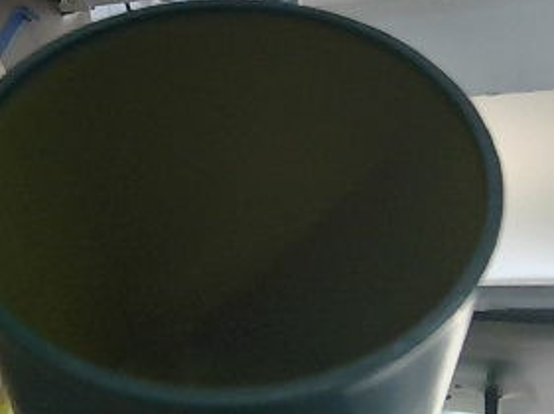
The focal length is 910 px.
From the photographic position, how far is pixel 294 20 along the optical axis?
14.6cm

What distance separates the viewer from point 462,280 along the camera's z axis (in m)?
0.116

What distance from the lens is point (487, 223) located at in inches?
4.92

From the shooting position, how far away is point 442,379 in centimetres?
11.9

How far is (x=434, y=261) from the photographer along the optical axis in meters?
0.147

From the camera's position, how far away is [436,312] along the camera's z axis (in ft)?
0.361
